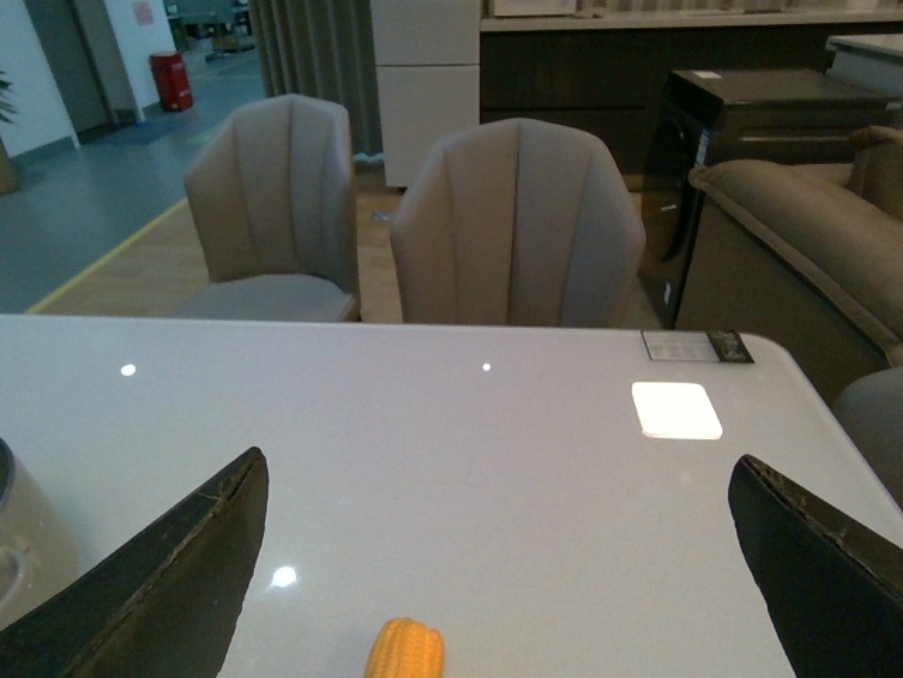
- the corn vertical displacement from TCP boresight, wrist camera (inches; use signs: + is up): -11
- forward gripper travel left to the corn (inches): 5
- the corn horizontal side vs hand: left
